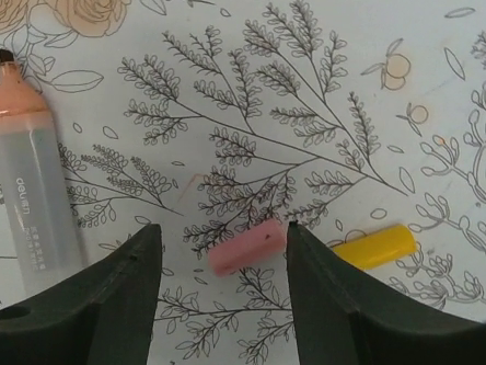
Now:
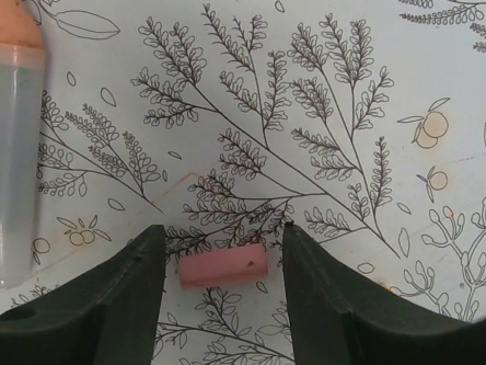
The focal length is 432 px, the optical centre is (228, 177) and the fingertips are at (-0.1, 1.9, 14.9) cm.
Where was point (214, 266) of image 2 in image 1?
[237, 249]
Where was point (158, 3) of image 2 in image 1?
[126, 45]
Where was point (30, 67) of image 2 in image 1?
[41, 127]
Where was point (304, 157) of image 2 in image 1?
[288, 131]
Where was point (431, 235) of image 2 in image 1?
[430, 165]
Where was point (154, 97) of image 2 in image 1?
[146, 120]
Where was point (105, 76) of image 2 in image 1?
[103, 116]
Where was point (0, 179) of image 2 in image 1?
[43, 222]
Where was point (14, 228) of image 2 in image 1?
[66, 260]
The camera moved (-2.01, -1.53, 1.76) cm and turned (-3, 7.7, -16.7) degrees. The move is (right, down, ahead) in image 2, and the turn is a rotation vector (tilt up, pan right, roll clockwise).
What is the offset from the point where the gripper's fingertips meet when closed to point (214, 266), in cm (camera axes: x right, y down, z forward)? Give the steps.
Same point in image 1: (237, 249)
Lens distortion: small
Without the rotation = (237, 249) rotated by (3, -7.7, 16.7) degrees = (162, 218)
Disparity in x = 162 - 214 = -52 px
Pixels from centre = 162 - 228 = -66 px
Depth = (focal length * move right - pixels from centre * move ahead) / disparity = (432 * (-2.01) - (-66) * 1.76) / (-52) = (-868.32 - (-116.16)) / (-52) = -752.16 / (-52) = 14.5 cm
Right of the camera = (x - centre x) * depth / focal length = (214 - 228) * 14.5 / 432 = -0.5 cm
Down from the camera = (y - centre y) * depth / focal length = (266 - 177) * 14.5 / 432 = 3.0 cm
Offset = (right, down, depth) - fingertips = (-0.5, 3.0, 14.5) - (-0.1, 1.9, 14.9) = (-0.4, 1.1, -0.4) cm
Would the fingertips close on that exact spot? yes
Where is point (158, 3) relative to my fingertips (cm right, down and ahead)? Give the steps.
Same point in image 1: (126, 45)
Lens distortion: small
Without the rotation = (126, 45) rotated by (3, -7.7, 16.7) degrees = (109, -19)
Disparity in x = 109 - 158 = -49 px
Pixels from centre = 109 - 228 = -119 px
Depth = (focal length * move right - pixels from centre * move ahead) / disparity = (432 * (-2.01) - (-119) * 1.76) / (-49) = (-868.32 - (-209.44)) / (-49) = -658.88 / (-49) = 13.4 cm
Right of the camera = (x - centre x) * depth / focal length = (158 - 228) * 13.4 / 432 = -2.2 cm
Down from the camera = (y - centre y) * depth / focal length = (3 - 177) * 13.4 / 432 = -5.4 cm
Offset = (right, down, depth) - fingertips = (-2.2, -5.4, 13.4) - (-0.1, 1.9, 14.9) = (-2.1, -7.3, -1.5) cm
Would the fingertips close on that exact spot? no
